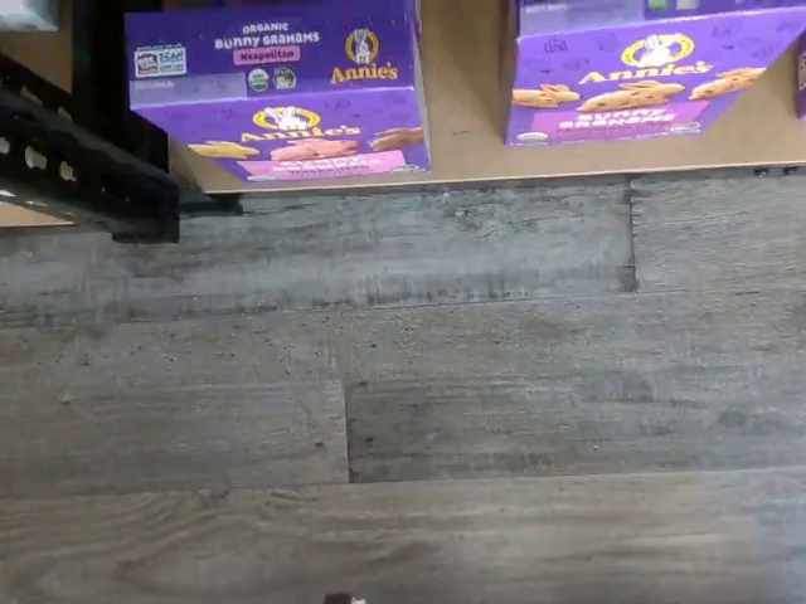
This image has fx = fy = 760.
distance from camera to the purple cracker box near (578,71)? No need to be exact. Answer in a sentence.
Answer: I'd say 397 mm.
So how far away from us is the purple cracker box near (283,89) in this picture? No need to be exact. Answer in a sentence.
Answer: That's 360 mm.
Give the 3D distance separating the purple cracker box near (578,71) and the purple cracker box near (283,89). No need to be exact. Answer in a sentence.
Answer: They're about 153 mm apart.
